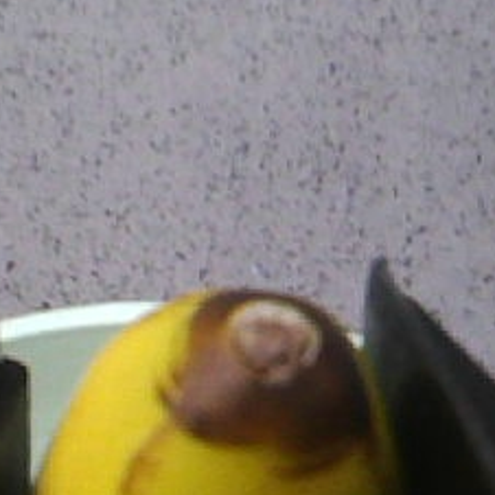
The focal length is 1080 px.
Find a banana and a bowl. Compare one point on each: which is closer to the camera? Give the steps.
Banana: at (215, 491), depth ≈ 8.4 cm
Bowl: at (55, 340), depth ≈ 17.4 cm
Comparison: 8.4 < 17.4
Closer to the camera: banana
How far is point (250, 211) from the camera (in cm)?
29.1
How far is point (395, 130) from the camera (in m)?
0.298
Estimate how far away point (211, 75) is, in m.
0.318
